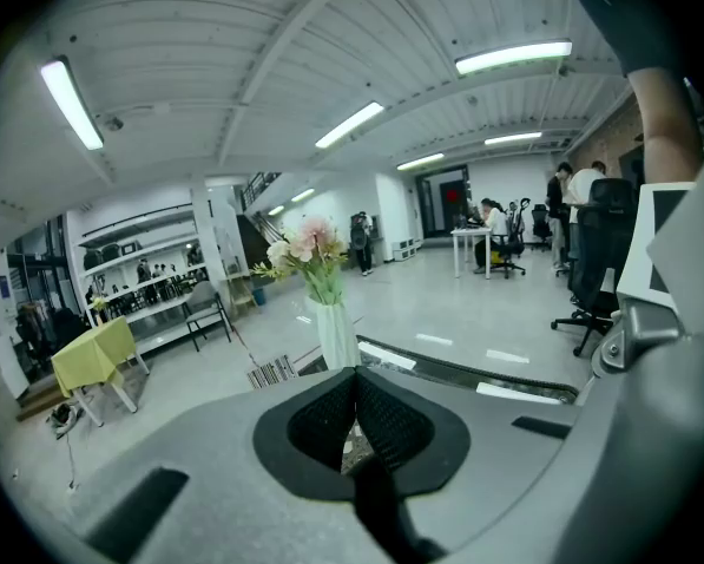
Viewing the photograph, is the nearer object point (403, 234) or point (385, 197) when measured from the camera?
point (385, 197)

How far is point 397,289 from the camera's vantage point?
8.924 ft

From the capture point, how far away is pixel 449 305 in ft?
6.380

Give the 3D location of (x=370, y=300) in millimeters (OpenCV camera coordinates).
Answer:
(269, 261, 2515)

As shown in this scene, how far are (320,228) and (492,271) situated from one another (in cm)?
340.4

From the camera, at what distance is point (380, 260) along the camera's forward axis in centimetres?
470.8

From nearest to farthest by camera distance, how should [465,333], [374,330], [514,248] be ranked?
1. [465,333]
2. [374,330]
3. [514,248]

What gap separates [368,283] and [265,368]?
118.51 inches

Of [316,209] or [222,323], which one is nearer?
[222,323]

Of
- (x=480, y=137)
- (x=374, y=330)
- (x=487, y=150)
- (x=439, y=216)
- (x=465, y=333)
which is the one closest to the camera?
(x=465, y=333)

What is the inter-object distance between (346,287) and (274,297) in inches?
56.36

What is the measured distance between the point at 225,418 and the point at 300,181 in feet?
17.733

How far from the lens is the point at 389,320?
1.896 meters

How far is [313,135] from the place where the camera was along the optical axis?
2549 millimetres

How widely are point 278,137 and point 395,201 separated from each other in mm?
3331

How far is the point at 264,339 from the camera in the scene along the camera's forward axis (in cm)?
185.6

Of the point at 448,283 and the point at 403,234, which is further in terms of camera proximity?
the point at 403,234

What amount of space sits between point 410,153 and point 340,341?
5.058 meters

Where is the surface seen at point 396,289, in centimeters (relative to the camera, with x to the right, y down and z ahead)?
(69.8, 12.0, 273.0)

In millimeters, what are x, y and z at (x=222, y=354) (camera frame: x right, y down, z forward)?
(-1419, 802, 1622)

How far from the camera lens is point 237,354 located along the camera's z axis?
1610mm

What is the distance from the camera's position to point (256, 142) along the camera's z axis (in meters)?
2.292

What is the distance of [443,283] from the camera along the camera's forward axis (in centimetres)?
257.4
